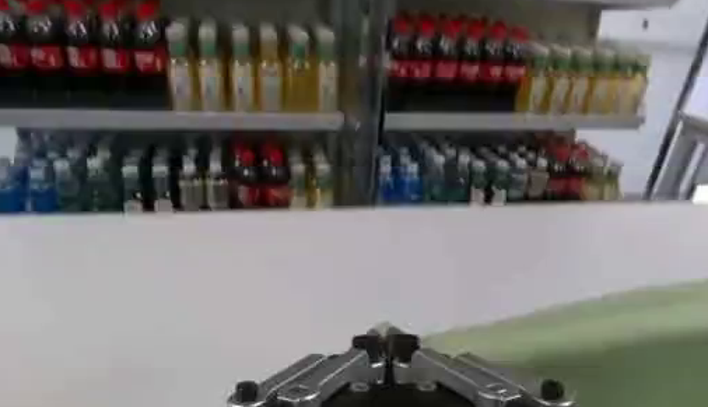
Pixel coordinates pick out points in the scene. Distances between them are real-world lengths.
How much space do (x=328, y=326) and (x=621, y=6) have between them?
1595 millimetres

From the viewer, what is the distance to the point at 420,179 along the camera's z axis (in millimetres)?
1402

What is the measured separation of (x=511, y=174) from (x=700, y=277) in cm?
97.2

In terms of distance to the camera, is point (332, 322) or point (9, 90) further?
point (9, 90)

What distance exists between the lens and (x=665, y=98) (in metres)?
2.203

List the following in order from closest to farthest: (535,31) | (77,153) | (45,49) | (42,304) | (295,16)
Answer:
(42,304) < (45,49) < (77,153) < (295,16) < (535,31)

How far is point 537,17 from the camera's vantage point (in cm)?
161.5

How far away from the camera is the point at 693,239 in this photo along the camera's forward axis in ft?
1.897

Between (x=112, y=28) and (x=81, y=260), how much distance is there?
2.737ft

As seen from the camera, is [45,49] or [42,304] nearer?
[42,304]

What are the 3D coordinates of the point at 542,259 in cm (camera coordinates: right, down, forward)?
(20.7, 6.2, 50.3)

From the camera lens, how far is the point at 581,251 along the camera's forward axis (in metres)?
0.527

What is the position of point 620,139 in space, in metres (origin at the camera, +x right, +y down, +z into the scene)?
(1.296, -0.311, 2.244)

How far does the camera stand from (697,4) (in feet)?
6.701

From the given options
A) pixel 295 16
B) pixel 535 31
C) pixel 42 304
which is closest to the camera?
pixel 42 304

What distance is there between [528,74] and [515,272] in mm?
1044

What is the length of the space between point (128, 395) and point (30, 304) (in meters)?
0.143

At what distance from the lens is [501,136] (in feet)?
5.338

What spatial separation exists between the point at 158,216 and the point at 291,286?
0.199m

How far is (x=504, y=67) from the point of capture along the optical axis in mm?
1325

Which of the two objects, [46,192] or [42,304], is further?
[46,192]

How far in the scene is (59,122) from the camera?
42.62 inches

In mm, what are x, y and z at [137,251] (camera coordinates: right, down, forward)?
(-213, 47, 452)
